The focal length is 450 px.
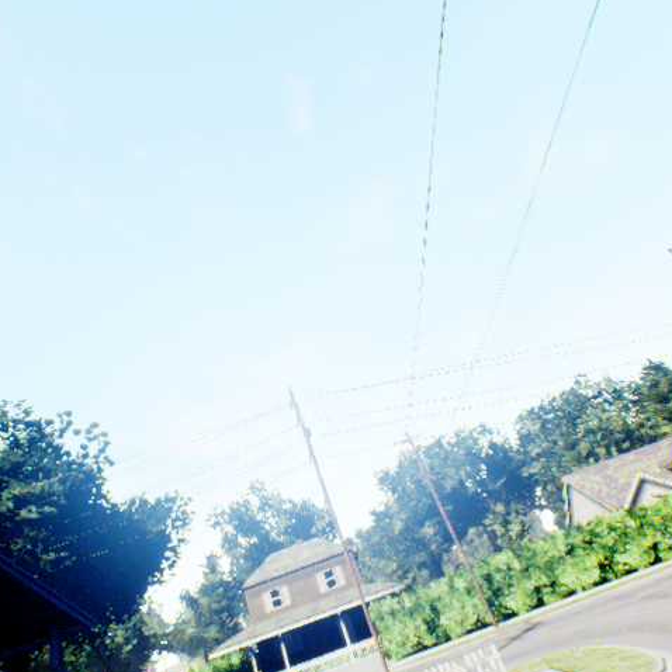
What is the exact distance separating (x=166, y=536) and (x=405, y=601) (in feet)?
116

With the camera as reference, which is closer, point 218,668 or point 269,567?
point 218,668

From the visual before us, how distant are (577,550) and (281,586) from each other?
23.9m

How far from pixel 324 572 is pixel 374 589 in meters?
7.06

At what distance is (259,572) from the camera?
1534 inches

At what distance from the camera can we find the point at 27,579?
889 cm

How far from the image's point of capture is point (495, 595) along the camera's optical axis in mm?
25974

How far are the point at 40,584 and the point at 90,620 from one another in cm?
216

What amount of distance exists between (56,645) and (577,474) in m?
45.3

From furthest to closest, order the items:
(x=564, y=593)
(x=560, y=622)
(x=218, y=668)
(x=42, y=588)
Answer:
(x=564, y=593) → (x=218, y=668) → (x=560, y=622) → (x=42, y=588)

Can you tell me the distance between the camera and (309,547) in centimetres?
4068

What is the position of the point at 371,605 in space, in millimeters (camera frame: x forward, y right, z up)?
(26104, 2104, -16553)

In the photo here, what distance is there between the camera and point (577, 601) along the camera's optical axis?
75.9ft

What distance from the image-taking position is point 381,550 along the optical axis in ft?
247

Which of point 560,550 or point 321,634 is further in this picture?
point 321,634

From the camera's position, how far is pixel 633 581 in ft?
75.9

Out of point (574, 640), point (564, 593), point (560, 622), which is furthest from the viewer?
point (564, 593)

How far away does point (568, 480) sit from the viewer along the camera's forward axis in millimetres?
42984

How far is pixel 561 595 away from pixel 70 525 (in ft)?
152

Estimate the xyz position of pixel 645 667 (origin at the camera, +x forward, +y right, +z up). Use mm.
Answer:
(10149, 7048, -7653)

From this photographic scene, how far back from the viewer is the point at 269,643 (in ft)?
116

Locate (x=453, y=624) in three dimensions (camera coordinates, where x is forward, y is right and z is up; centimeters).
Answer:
(2514, 673, -1694)

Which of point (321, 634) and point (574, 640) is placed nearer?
point (574, 640)
